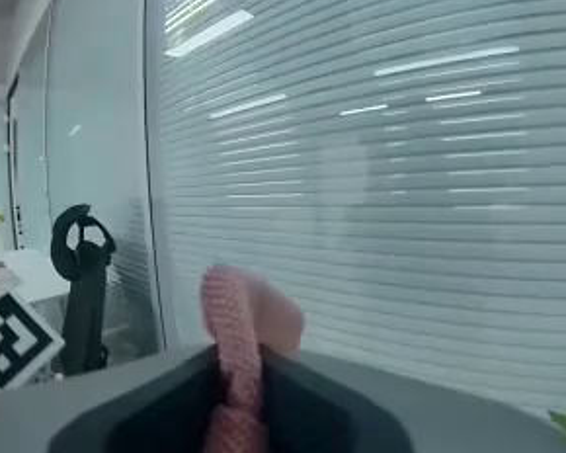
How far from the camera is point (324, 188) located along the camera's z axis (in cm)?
45.1

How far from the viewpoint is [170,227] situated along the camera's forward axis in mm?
681

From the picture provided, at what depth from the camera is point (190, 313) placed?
710 mm

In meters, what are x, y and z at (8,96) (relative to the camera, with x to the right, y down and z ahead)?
(-3.013, -1.412, 2.238)

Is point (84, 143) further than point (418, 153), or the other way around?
point (84, 143)

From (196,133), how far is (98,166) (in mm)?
509

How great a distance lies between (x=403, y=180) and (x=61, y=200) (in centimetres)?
139.6

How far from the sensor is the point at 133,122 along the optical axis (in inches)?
27.24

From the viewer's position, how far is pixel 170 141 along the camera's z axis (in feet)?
2.047

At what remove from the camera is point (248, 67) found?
48.2cm

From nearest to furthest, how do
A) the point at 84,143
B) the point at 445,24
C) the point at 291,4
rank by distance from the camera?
the point at 445,24 → the point at 291,4 → the point at 84,143

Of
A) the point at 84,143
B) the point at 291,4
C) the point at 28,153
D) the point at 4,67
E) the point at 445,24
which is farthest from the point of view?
the point at 4,67

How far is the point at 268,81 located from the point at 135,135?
432mm

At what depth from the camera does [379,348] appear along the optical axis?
17.46 inches

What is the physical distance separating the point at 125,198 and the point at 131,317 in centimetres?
38.4

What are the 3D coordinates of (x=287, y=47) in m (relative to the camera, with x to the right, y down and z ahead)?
(0.015, -0.293, 0.436)

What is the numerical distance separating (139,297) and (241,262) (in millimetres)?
417

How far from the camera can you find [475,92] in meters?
0.314

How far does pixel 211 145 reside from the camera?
22.08 inches

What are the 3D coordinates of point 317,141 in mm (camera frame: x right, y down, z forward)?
(54, -129, 442)

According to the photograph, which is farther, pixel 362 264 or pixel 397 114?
pixel 362 264

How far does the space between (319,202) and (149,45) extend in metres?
0.604

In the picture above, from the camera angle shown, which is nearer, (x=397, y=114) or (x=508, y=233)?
(x=508, y=233)
